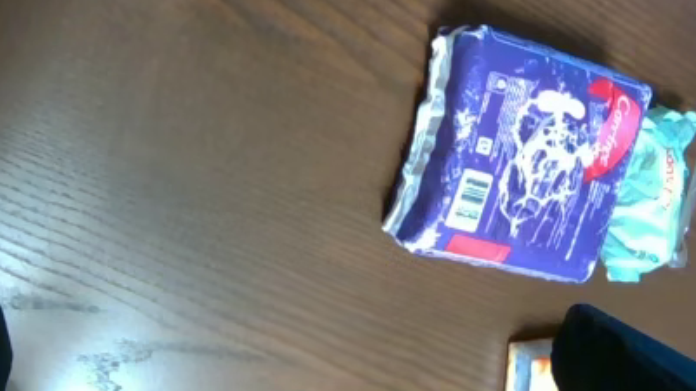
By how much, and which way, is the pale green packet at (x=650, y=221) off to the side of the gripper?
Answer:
Right 232 millimetres.
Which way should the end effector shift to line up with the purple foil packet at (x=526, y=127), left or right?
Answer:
Right.
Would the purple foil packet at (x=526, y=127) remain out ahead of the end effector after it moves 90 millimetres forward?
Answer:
Yep.
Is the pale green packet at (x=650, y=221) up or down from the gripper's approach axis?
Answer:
Down.
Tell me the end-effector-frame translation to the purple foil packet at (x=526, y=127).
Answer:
Right 133 millimetres, then down 56 millimetres, then forward 203 millimetres.
